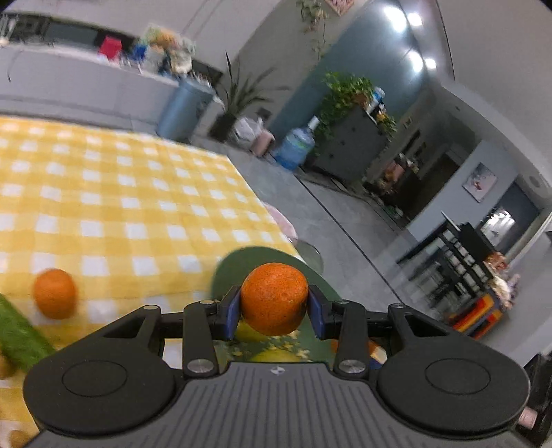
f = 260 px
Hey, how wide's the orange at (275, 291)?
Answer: about 0.034 m
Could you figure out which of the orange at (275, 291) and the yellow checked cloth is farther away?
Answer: the yellow checked cloth
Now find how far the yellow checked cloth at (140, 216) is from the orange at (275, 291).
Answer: about 0.255 m
